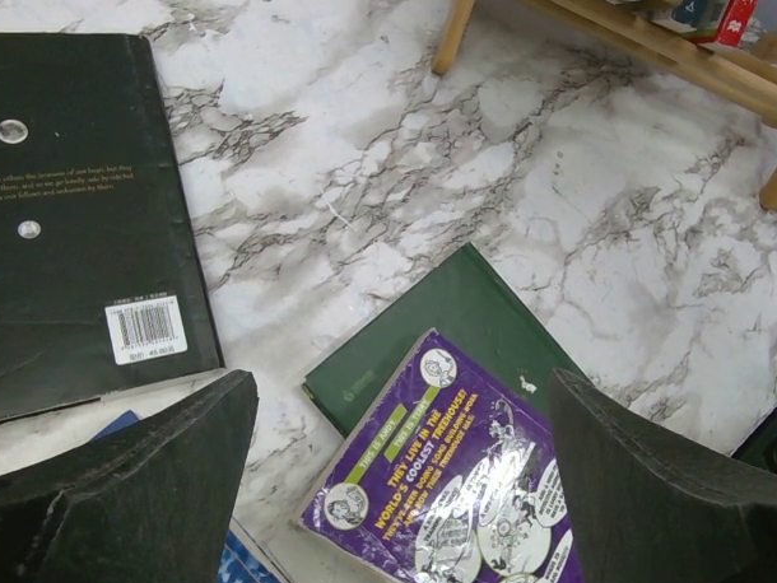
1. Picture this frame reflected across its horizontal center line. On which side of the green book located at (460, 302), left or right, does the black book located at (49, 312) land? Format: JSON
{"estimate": "left"}
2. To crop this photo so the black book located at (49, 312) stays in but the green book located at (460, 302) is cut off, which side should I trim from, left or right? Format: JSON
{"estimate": "right"}
